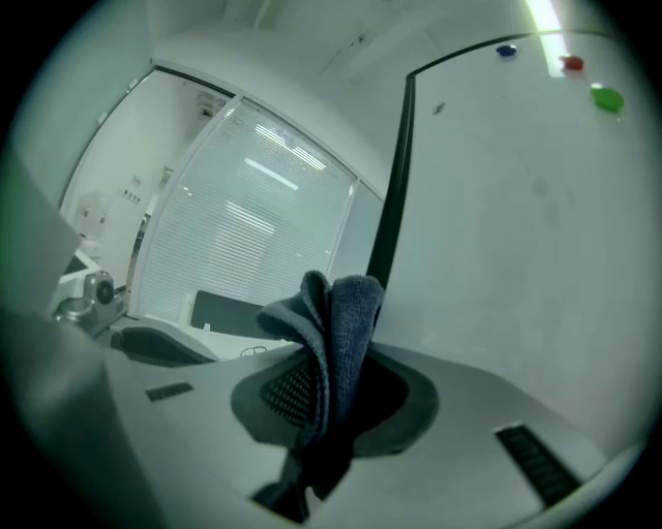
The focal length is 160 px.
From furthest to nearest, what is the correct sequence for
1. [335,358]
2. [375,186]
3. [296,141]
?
[375,186], [296,141], [335,358]

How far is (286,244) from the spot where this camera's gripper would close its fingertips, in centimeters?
108.7

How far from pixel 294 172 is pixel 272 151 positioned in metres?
0.229

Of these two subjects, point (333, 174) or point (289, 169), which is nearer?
point (289, 169)

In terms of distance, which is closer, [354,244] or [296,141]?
[296,141]

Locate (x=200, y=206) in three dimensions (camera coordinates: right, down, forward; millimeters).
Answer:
(-840, -364, 756)

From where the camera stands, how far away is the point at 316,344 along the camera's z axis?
0.073 metres

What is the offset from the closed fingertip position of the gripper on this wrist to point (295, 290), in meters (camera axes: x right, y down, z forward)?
(-0.306, 0.150, 1.071)

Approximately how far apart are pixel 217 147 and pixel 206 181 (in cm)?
25.8

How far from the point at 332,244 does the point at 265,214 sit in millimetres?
605

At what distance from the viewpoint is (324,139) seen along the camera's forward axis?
1199 mm

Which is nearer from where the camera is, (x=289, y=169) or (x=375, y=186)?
(x=289, y=169)

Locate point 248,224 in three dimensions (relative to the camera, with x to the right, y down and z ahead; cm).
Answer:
(-58.2, -26.9, 95.1)

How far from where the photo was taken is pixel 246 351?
32.21 inches

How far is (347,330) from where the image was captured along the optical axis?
71 millimetres

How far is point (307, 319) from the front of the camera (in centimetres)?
8.3

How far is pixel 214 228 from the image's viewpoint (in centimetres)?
82.7

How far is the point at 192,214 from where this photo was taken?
73.7 centimetres

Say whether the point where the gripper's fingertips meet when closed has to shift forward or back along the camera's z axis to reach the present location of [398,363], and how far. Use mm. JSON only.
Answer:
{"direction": "back", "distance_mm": 40}

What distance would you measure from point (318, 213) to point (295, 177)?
34.1cm

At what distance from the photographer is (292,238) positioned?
1137 mm

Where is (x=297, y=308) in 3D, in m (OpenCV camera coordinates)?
(-0.022, 0.025, 0.086)

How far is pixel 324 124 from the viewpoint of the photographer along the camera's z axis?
1.180m

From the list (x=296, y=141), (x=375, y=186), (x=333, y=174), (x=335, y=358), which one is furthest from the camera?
(x=375, y=186)

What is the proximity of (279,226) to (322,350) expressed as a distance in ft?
3.687

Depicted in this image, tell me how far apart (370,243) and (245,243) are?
1.210 m

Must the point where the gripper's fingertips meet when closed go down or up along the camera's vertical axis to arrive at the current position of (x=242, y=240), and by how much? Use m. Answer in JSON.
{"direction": "up", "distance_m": 0.215}
